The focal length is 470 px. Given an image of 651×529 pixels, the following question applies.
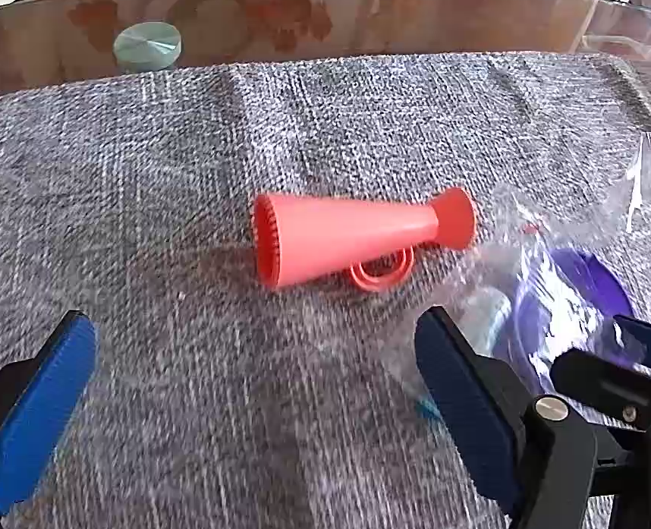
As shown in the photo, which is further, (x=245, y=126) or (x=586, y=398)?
(x=245, y=126)

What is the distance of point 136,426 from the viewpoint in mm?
154

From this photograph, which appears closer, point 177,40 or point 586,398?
point 586,398

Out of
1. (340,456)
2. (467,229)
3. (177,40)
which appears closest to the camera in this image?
(340,456)

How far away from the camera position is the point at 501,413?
80 millimetres

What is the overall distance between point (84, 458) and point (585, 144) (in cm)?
31.2

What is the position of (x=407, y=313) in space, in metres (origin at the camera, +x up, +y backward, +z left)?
(-0.021, -0.192, -0.034)

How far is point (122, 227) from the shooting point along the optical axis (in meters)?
0.19

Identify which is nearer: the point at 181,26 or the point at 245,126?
the point at 245,126

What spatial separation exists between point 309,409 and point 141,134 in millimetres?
151

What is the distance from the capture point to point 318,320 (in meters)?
0.18

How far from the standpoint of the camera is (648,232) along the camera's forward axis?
237 mm

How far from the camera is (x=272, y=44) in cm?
26.4

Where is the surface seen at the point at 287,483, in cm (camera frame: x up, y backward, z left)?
(-7.9, -15.5, 1.1)

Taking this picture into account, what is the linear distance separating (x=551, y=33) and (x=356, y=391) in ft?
1.07

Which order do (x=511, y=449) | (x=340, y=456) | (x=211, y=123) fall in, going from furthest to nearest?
(x=211, y=123), (x=340, y=456), (x=511, y=449)

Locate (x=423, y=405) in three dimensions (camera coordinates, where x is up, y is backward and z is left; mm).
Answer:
(-55, -173, -39)

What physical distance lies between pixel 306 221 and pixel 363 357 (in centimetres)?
5.9

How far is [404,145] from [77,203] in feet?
0.53

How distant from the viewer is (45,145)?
19.7 centimetres

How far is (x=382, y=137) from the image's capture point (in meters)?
0.23

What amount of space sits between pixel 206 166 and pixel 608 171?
24.0 centimetres

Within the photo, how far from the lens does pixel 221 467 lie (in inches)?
6.06
